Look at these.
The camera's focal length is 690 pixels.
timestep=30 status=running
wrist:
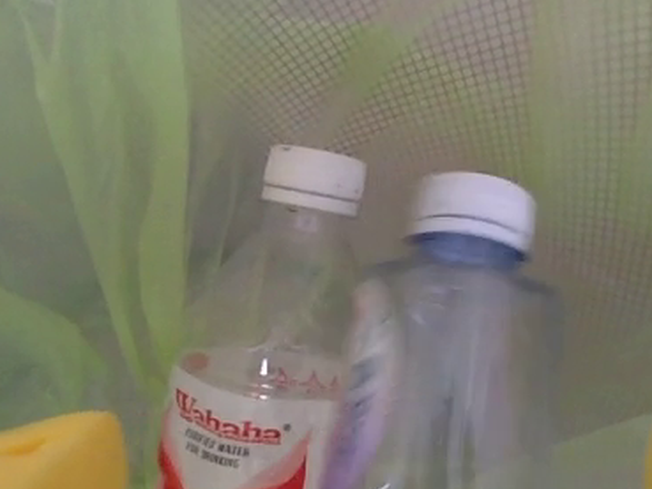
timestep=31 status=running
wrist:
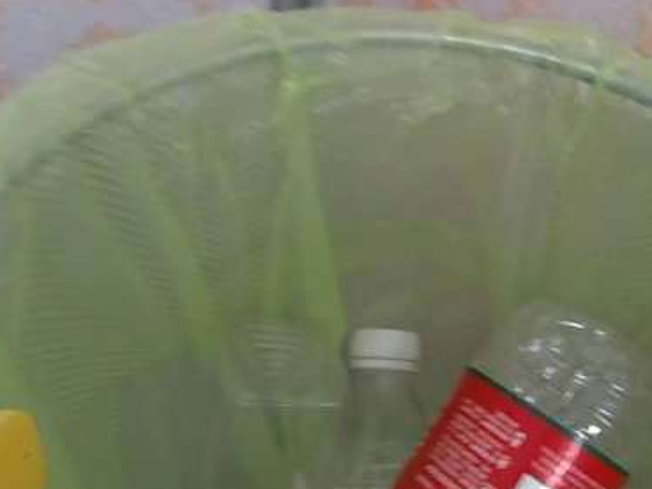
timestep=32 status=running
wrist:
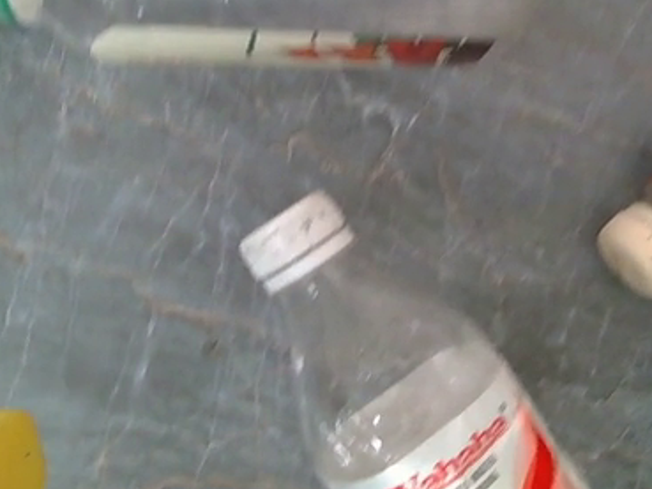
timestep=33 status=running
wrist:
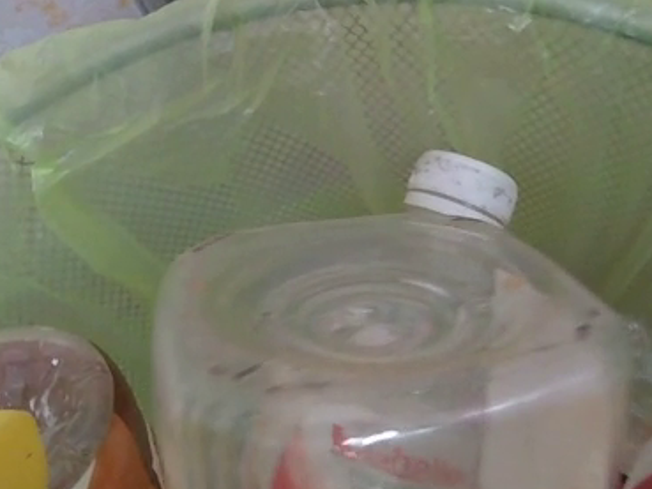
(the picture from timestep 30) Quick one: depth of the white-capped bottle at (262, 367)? Maybe 7.8 in.
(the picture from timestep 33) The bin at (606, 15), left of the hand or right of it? Right, I think.
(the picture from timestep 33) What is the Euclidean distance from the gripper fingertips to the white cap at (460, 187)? 4.2 in from the fingertips.
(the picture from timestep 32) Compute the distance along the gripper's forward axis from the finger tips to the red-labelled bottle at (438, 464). 2.5 in more.
